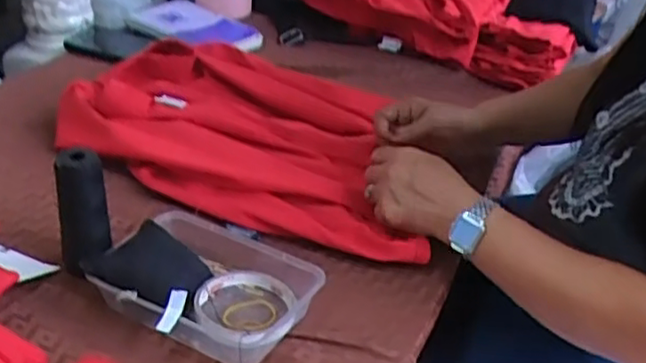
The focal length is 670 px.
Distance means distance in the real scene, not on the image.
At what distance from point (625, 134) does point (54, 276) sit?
54.9 cm

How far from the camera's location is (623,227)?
0.661 m

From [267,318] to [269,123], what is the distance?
319 millimetres

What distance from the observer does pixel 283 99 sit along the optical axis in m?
0.861

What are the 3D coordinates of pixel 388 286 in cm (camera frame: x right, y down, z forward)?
(6.2, 10.0, 63.7)

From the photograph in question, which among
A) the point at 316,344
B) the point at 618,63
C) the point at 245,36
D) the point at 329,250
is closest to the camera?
the point at 316,344

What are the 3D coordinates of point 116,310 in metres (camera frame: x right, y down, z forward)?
(-0.174, 0.108, 0.566)

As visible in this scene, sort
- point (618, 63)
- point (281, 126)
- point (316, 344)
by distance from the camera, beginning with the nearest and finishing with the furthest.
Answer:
1. point (316, 344)
2. point (618, 63)
3. point (281, 126)

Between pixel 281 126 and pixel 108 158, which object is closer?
pixel 108 158

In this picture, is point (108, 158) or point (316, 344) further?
point (108, 158)

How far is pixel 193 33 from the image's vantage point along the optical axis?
3.563 feet

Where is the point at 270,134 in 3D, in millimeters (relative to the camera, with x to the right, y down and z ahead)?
(-63, -56, 808)

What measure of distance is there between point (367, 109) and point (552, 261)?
0.354 meters

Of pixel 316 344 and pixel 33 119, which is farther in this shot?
pixel 33 119

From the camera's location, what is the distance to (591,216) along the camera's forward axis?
2.298ft

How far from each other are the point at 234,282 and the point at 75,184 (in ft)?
0.521

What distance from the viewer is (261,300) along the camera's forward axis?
58.5 centimetres

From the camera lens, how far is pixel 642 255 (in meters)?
0.660

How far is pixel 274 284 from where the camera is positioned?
0.598 meters

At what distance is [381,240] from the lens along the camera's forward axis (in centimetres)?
63.9

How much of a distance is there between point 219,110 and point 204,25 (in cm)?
33.4

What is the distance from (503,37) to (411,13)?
151mm

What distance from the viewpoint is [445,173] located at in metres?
0.648
